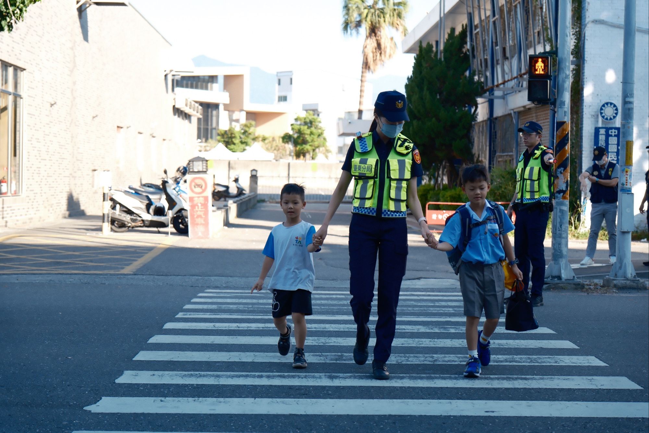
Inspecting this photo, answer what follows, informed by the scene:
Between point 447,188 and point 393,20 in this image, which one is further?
point 393,20

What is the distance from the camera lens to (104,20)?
27.8 m

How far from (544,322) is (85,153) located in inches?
817

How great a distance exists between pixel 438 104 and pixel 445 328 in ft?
53.6

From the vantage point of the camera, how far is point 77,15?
77.3 ft

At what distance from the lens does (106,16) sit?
28.0m

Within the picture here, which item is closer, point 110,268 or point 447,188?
point 110,268

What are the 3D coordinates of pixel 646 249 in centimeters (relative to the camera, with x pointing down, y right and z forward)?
(69, 669, 1522)

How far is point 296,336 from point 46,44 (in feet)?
58.0

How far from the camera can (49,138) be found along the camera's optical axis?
69.5 ft

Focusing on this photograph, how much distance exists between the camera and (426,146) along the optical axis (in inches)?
931

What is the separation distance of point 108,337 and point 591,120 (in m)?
14.2

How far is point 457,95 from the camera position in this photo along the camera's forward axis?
2320 centimetres

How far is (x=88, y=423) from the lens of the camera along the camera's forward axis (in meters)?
4.41

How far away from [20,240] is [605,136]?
13.4m

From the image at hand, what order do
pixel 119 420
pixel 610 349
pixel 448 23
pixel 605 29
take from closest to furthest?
pixel 119 420
pixel 610 349
pixel 605 29
pixel 448 23

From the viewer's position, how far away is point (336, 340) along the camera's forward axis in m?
6.77

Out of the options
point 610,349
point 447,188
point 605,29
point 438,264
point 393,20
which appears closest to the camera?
point 610,349

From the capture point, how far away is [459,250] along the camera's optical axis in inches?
224

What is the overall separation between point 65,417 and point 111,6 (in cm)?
2659

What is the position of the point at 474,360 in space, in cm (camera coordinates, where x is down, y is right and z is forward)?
(110, 115, 560)

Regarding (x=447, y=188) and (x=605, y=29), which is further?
(x=447, y=188)

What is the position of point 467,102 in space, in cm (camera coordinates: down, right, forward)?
(-363, 455, 2336)
